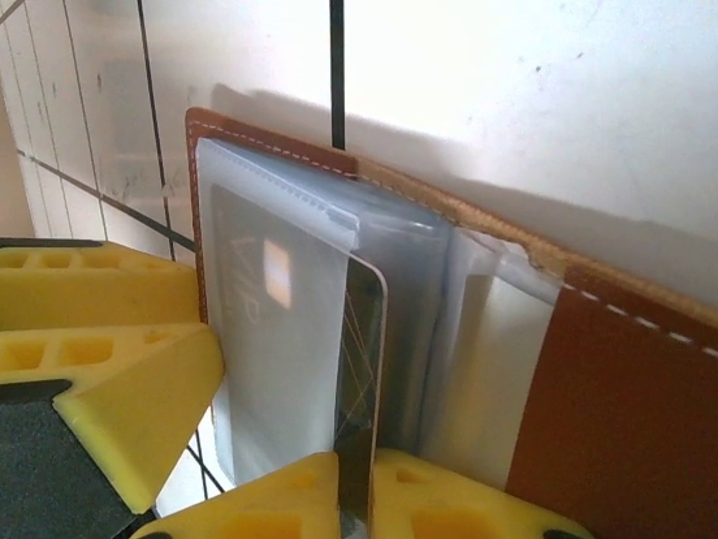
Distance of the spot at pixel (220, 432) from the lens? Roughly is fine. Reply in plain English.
By my estimate, the spot at pixel (220, 432) is 14 centimeters from the camera.

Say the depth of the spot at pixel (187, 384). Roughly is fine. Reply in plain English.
By my estimate, the spot at pixel (187, 384) is 11 centimeters from the camera.

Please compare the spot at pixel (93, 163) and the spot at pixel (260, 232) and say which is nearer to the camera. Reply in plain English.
Of the spot at pixel (93, 163) and the spot at pixel (260, 232), the shallower in depth is the spot at pixel (260, 232).

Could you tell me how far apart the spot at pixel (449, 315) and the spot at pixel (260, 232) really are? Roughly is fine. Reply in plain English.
From the spot at pixel (449, 315) to the spot at pixel (260, 232) it is 4 centimeters.

